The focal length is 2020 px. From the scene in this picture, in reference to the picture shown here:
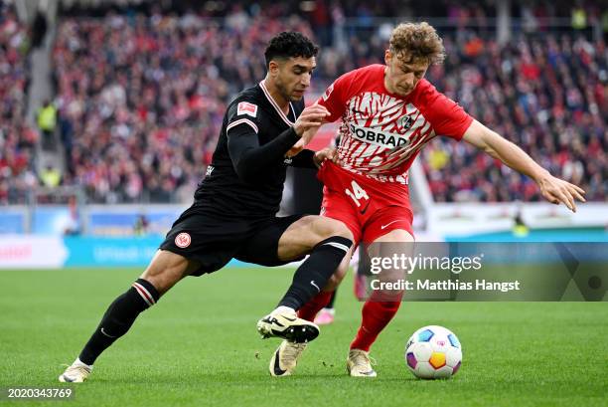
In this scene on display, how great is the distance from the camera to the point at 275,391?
1277 cm

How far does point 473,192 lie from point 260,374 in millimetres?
40271

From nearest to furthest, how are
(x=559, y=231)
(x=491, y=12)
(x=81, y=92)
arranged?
(x=559, y=231)
(x=81, y=92)
(x=491, y=12)

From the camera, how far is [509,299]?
15.1 meters

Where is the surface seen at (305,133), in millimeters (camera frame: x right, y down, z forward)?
(11, -498, 14422)

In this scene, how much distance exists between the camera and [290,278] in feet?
135

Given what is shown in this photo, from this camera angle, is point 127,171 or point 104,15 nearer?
point 127,171

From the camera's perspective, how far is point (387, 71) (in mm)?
14344

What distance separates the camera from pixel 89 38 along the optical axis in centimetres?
6500

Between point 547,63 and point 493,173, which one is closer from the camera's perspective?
point 493,173

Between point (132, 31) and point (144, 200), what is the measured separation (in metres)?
14.0

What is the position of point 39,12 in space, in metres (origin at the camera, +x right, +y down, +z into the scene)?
(-8.59, -6.19, 65.37)

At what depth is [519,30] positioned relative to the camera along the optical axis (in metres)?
72.4

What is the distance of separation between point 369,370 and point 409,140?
169 cm

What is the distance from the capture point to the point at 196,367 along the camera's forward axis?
15.8 metres

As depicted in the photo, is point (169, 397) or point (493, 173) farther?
point (493, 173)

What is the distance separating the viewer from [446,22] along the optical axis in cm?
7194

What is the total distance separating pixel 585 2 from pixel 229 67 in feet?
50.9

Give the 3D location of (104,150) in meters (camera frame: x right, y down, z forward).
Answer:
(-5.73, -1.51, 57.97)

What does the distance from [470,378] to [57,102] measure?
47398 mm

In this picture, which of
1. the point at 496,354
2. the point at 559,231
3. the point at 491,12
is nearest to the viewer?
the point at 496,354

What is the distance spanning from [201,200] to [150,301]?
906mm

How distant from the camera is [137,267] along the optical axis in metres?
47.9
